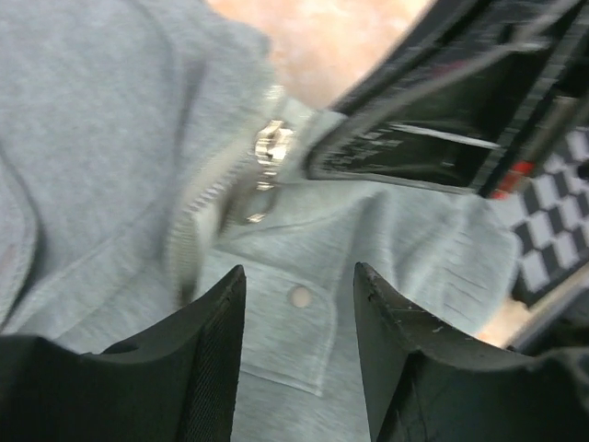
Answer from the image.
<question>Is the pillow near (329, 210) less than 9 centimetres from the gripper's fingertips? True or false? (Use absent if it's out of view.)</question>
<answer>absent</answer>
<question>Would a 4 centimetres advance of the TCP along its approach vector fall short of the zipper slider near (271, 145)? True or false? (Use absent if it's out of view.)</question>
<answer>False</answer>
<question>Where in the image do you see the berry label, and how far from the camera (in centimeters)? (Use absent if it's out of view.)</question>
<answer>absent</answer>
